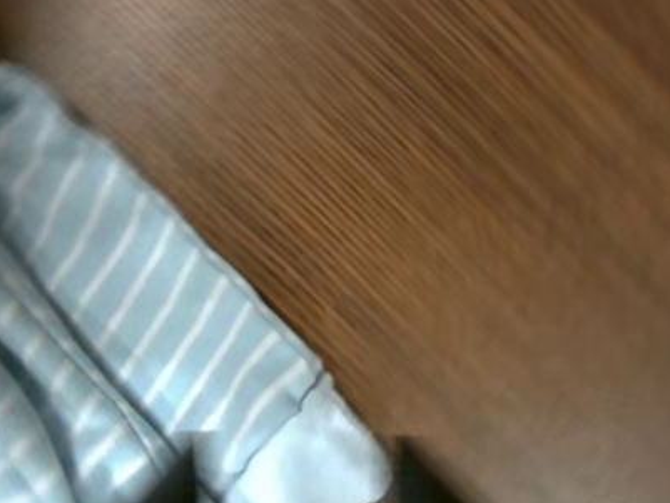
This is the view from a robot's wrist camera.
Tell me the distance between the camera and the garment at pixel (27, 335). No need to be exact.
145 mm.

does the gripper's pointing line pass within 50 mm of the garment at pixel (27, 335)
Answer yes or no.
No.

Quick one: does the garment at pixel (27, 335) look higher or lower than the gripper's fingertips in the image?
Higher.

